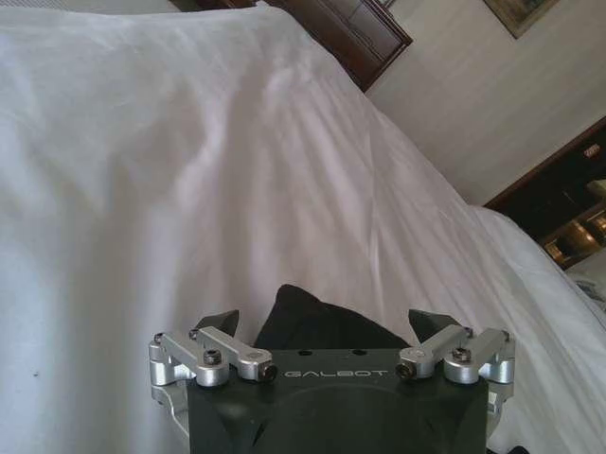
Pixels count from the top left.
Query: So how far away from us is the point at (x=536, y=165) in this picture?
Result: 316cm
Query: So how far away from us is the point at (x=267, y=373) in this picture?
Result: 12cm
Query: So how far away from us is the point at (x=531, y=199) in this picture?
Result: 320cm
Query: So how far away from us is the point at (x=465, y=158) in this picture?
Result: 321cm
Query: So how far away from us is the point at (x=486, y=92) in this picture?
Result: 293cm
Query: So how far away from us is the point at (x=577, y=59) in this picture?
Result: 274cm
